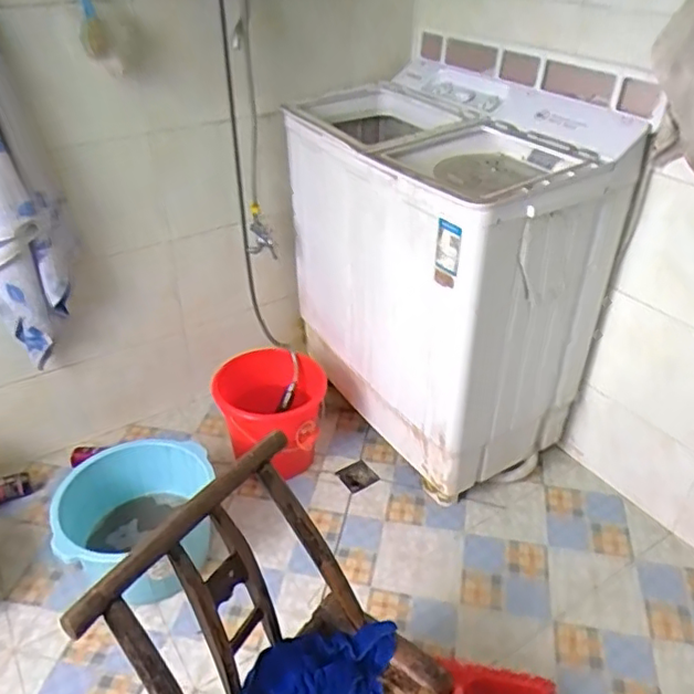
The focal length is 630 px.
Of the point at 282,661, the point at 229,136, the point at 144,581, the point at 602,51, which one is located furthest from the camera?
the point at 229,136

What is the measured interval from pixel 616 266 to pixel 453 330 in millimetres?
421

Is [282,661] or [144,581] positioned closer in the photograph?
[282,661]

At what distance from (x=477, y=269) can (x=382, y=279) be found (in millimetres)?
371

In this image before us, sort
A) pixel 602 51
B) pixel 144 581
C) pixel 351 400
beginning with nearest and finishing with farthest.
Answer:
pixel 602 51
pixel 144 581
pixel 351 400

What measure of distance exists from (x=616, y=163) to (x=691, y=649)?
3.447ft

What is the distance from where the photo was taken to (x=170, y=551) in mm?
865

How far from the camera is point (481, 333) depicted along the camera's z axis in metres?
1.350

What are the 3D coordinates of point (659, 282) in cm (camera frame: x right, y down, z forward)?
(67.0, -13.9, 135.4)

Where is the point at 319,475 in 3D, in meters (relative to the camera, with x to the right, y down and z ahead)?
(-0.078, 0.373, 1.827)

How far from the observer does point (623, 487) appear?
171.2cm

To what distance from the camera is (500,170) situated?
137.3 centimetres

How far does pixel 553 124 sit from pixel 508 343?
1.632 feet

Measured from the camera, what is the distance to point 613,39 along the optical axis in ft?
4.047

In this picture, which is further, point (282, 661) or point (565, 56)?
point (565, 56)

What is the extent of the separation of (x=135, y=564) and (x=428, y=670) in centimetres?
54.4

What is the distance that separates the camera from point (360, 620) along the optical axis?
3.528 feet

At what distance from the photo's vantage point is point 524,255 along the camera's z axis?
1.251m

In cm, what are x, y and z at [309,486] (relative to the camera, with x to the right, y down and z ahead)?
(-10.5, 39.7, 179.0)

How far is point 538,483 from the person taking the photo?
178.7cm

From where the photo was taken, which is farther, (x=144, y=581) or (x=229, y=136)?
(x=229, y=136)

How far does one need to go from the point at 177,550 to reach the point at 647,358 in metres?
1.168

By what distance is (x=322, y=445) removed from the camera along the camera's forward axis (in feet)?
6.458
